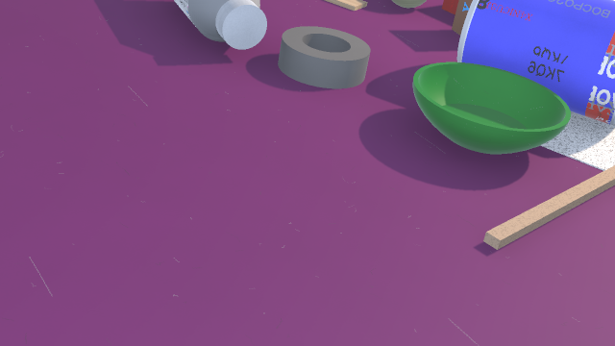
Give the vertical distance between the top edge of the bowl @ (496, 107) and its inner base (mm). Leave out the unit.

20

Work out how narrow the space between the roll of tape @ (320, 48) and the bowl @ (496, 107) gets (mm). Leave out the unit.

42

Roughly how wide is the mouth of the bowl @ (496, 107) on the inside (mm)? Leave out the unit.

85

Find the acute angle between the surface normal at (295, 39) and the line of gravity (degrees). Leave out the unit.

0

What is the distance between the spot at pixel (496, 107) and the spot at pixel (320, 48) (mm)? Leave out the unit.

123

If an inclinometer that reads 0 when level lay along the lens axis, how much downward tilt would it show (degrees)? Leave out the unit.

29

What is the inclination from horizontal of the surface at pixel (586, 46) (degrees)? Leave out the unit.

65

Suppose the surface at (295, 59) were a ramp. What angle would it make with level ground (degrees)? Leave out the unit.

90

